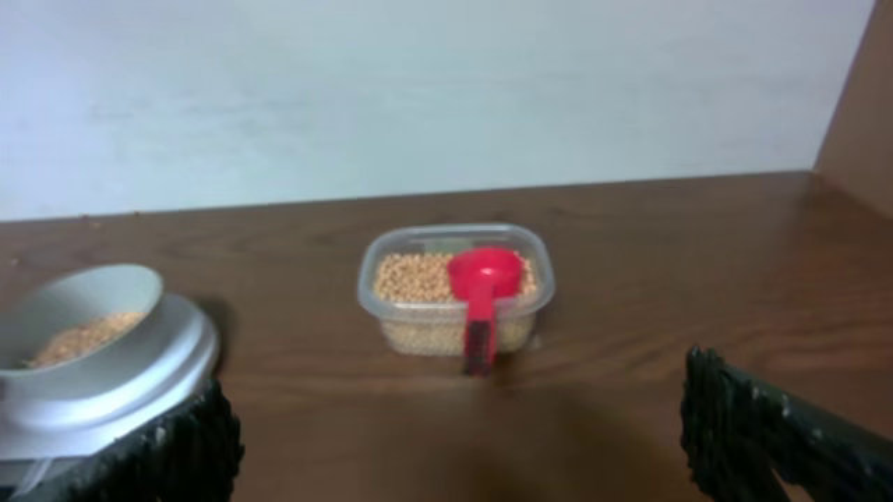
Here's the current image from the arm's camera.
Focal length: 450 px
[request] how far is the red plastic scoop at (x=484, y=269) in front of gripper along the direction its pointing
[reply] About 286 millimeters along the axis.
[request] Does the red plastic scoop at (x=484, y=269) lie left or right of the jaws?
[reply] For the red plastic scoop at (x=484, y=269), it's right.
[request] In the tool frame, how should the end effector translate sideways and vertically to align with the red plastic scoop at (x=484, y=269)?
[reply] It's 36 millimeters to the right and 113 millimeters down.
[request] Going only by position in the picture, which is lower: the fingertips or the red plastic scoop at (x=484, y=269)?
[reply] In the picture, the fingertips appear lower than the red plastic scoop at (x=484, y=269).
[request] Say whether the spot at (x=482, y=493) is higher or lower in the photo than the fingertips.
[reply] In the photo, the spot at (x=482, y=493) appears lower than the fingertips.
